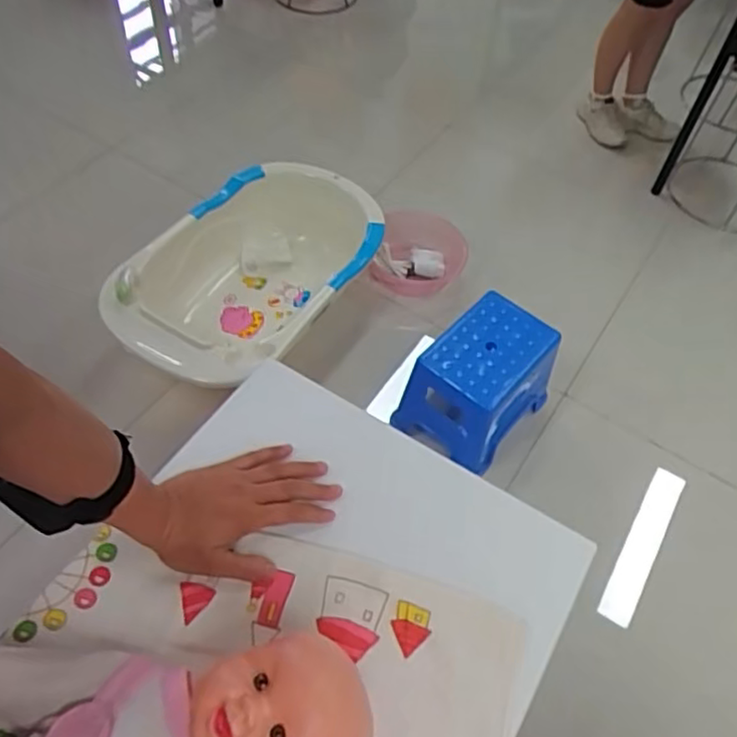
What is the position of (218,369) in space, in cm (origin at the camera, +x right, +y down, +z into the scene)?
(-31.2, 0.3, 137.1)

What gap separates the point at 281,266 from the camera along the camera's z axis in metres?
1.80

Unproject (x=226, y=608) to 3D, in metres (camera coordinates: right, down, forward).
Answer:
(-0.124, 0.209, 0.574)

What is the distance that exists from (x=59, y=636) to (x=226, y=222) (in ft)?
4.58

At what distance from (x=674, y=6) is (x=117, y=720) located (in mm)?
2391

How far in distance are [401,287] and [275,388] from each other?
3.616 feet

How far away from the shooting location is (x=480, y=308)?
4.823ft

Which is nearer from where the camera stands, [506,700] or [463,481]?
[506,700]

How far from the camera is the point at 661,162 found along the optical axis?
7.875ft

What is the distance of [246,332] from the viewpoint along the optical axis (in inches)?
65.28

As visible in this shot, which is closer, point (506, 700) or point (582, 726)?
point (506, 700)

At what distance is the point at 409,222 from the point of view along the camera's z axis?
6.115 ft

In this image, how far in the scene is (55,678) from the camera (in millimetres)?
480

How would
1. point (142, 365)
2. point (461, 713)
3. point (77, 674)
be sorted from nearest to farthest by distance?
point (77, 674) < point (461, 713) < point (142, 365)

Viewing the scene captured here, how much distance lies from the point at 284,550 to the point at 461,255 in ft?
4.33

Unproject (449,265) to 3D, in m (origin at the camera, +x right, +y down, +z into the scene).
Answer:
(0.223, -0.282, 1.806)

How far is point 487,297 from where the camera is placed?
4.885 feet

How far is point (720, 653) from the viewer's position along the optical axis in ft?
5.11

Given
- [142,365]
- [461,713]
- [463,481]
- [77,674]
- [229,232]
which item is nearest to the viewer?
[77,674]

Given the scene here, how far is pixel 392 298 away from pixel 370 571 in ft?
4.03

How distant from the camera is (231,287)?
5.659 ft

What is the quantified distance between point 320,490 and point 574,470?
117.0 cm

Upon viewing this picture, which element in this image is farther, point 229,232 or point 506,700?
point 229,232
